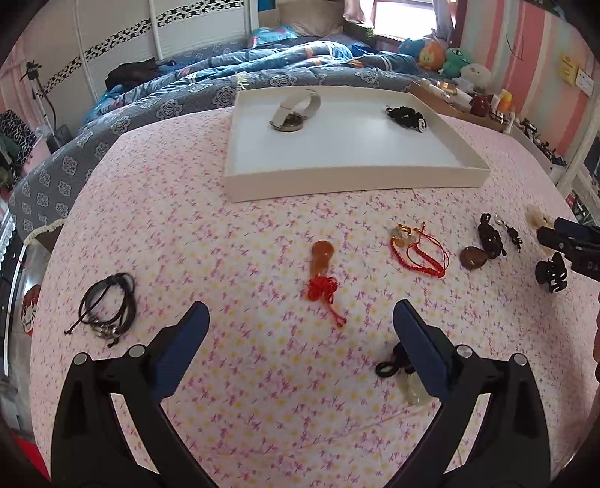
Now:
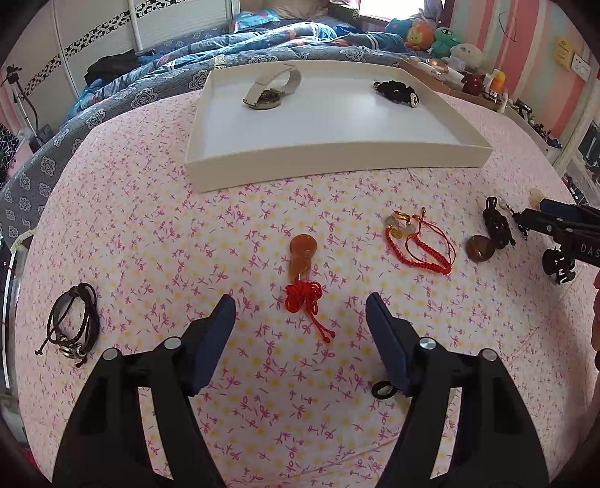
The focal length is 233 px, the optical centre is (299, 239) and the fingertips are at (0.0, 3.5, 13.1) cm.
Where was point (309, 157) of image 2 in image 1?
[329, 177]
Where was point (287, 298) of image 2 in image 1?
[309, 290]
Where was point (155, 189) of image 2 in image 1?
[192, 196]
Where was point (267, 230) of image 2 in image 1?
[293, 236]
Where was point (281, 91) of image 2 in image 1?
[303, 115]
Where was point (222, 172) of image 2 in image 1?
[254, 186]
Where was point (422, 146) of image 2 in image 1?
[424, 170]
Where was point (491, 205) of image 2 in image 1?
[485, 221]
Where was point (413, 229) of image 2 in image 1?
[413, 240]
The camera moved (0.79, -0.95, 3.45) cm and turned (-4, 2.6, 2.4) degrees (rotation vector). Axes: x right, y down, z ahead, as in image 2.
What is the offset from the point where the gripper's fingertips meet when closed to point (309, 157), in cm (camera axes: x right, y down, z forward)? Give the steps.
Match in image 1: (329, 177)
Lens distortion: small
Corrected for the turn = (329, 177) rotated by (4, -2.6, -2.4) degrees = (316, 159)
Shift in x = 316 - 309 = 7 px, too small to triangulate
Depth ≈ 16.9 cm
Right of the camera ≈ 0.7 cm
Down from the camera ≈ -6.3 cm
Offset = (right, down, depth) - fingertips = (0.7, -6.3, 16.9) - (0.0, 3.5, 13.1) = (0.7, -9.8, 3.8) cm
Between the fingers? no
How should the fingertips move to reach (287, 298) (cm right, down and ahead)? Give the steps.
Match in image 1: (309, 290)
Lens distortion: small
Corrected for the turn = (309, 290) rotated by (4, -2.6, -2.4) degrees = (300, 273)
Shift in y = 273 - 298 = -25 px
Pixels from centre = 273 - 239 = 34 px
Depth = (focal length · move down - pixels from centre · move ahead) / shift = (233 · (-0.95) - 34 · 3.45) / (-25) = (-221.35 - 117.3) / (-25) = -338.65 / (-25) = 13.5 cm
Right of the camera = (x - centre x) · depth / focal length = (287 - 299) · 13.5 / 233 = -0.7 cm
Down from the camera = (y - centre y) · depth / focal length = (298 - 239) · 13.5 / 233 = 3.4 cm
Offset = (right, down, depth) - fingertips = (-0.7, 3.4, 13.5) - (0.0, 3.5, 13.1) = (-0.7, -0.1, 0.4) cm
Between the fingers? yes
